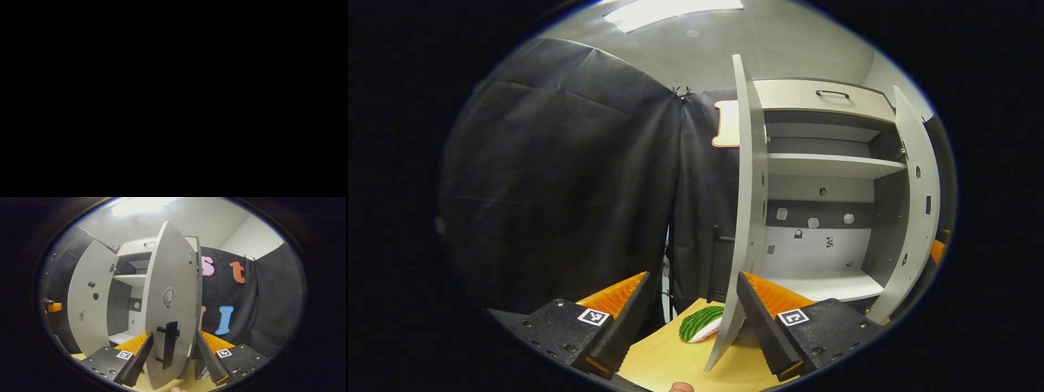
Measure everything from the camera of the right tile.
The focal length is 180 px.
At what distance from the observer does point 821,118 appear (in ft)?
1.171

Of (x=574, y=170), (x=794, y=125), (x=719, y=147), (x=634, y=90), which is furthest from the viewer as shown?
(x=719, y=147)

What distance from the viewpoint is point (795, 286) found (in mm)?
427

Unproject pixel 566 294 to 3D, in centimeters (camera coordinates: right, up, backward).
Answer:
(-38.2, -32.1, -33.2)

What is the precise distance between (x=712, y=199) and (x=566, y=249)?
589 millimetres

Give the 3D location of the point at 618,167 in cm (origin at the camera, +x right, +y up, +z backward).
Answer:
(-24.8, 11.7, -51.5)

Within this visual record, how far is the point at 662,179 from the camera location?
0.694m

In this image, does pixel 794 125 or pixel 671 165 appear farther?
pixel 671 165

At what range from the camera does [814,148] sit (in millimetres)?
528

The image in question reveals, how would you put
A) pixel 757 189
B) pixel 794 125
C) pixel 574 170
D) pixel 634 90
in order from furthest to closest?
1. pixel 634 90
2. pixel 794 125
3. pixel 574 170
4. pixel 757 189

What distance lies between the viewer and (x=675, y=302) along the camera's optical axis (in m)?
0.801

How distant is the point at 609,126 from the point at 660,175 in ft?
0.975

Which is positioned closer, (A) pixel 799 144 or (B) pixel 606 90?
(B) pixel 606 90

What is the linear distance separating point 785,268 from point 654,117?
875 millimetres

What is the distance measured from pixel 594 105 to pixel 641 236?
1.749 feet

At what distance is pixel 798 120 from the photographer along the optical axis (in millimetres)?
409

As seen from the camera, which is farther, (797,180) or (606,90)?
(797,180)

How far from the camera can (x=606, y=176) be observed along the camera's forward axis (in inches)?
18.77

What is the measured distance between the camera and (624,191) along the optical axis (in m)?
0.536

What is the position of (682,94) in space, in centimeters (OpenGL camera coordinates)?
(-7.0, 66.5, -80.9)

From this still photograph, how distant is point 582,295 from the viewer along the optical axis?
379 mm

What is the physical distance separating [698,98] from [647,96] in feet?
0.958

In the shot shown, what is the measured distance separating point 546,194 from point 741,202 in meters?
0.447
